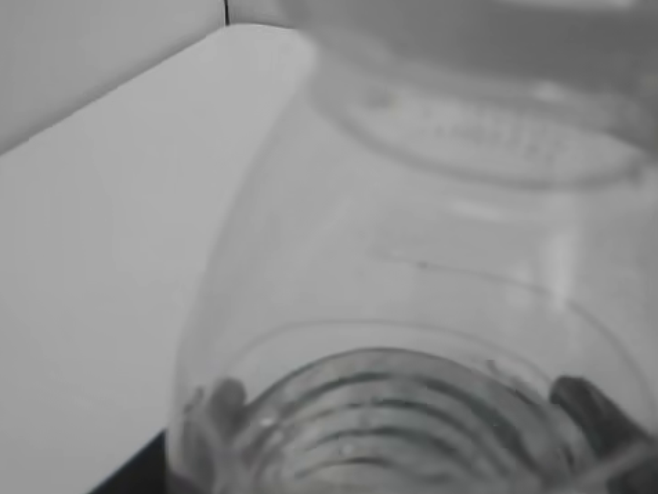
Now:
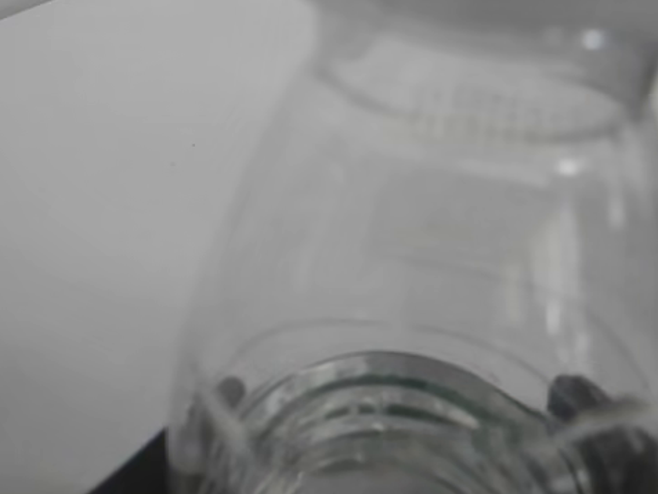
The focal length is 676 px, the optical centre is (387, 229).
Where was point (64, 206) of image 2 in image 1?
[114, 287]
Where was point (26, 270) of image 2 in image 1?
[87, 343]
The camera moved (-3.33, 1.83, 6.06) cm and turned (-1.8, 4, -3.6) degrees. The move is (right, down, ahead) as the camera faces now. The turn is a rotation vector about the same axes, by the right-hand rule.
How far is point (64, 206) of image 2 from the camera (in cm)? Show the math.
Match in image 1: (114, 287)
Lens distortion: small
Without the rotation = (114, 287) rotated by (1.8, -4, 3.6) degrees = (55, 248)
Disparity in y = 248 - 206 = 42 px
Pixels from centre = 248 - 229 = 19 px
Depth = (focal length · move down - pixels from centre · move ahead) / disparity = (676 · 1.83 - 19 · 6.06) / 42 = (1237.08 - 115.14) / 42 = 1121.94 / 42 = 26.7 cm
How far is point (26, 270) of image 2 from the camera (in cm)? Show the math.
Match in image 1: (87, 343)
Lens distortion: small
Without the rotation = (87, 343) rotated by (1.8, -4, 3.6) degrees = (24, 304)
Disparity in y = 304 - 270 = 34 px
Pixels from centre = 304 - 229 = 75 px
Depth = (focal length · move down - pixels from centre · move ahead) / disparity = (676 · 1.83 - 75 · 6.06) / 34 = (1237.08 - 454.5) / 34 = 782.58 / 34 = 23.0 cm
